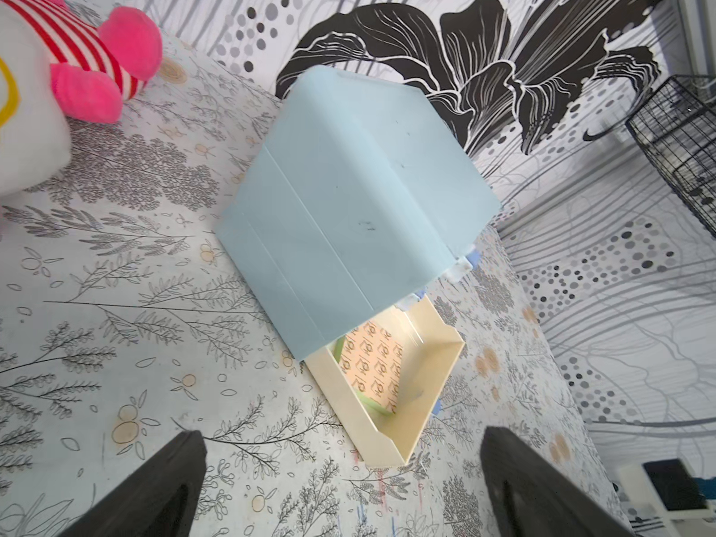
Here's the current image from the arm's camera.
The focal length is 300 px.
Q1. What margin of depth does pixel (513, 327) have over pixel (57, 175)? Measure in m. Just the number.
A1. 0.408

Q2. Please verify whether the lens is less than 0.4 m from pixel (381, 103).
A2. yes

Q3. Estimate the distance between the camera and pixel (202, 313). Measure in m. Just the number.
A3. 0.230

Q4. Which is nearest the camera out of pixel (196, 372) and pixel (430, 325)?
A4. pixel (196, 372)

Q5. Estimate depth: pixel (441, 293). Measure in m. Just the number.
A5. 0.489

